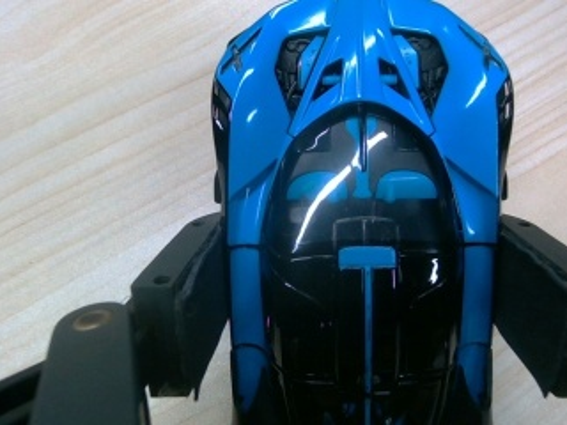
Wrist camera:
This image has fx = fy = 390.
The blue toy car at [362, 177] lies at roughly 3.1 inches from the camera.
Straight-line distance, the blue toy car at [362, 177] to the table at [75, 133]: 4.8 inches.
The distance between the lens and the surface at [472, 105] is 3.1 inches.
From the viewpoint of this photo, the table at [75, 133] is 6.0 inches away.
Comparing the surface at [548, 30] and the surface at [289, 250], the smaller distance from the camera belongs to the surface at [289, 250].
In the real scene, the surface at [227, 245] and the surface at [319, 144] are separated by 1.2 inches, point to point.
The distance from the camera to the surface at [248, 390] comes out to 3.2 inches.
